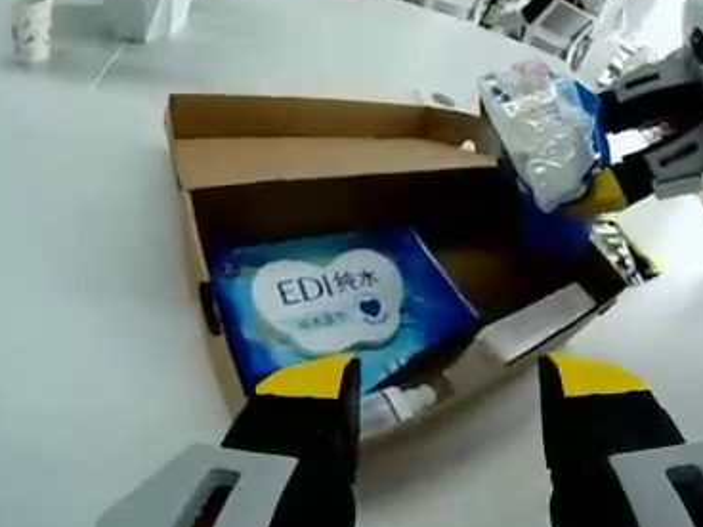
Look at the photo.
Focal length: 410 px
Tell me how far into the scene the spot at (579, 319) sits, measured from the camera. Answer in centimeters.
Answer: 26.6 centimeters
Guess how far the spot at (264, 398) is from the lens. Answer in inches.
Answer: 3.6 inches
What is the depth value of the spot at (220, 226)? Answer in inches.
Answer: 9.8 inches
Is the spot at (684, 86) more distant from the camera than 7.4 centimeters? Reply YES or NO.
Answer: YES
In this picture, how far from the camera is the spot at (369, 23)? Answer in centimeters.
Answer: 73.3 centimeters
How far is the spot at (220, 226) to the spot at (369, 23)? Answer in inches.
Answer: 26.9 inches
